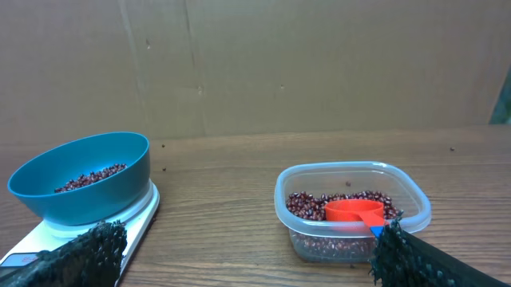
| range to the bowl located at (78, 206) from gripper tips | 285 mm |
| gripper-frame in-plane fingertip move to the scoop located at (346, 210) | 105 mm to the right / 120 mm down |
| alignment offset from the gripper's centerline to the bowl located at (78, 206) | 201 mm to the left / 118 mm down |
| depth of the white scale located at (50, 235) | 332 mm |
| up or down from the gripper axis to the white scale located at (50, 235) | down |
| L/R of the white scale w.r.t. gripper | left |
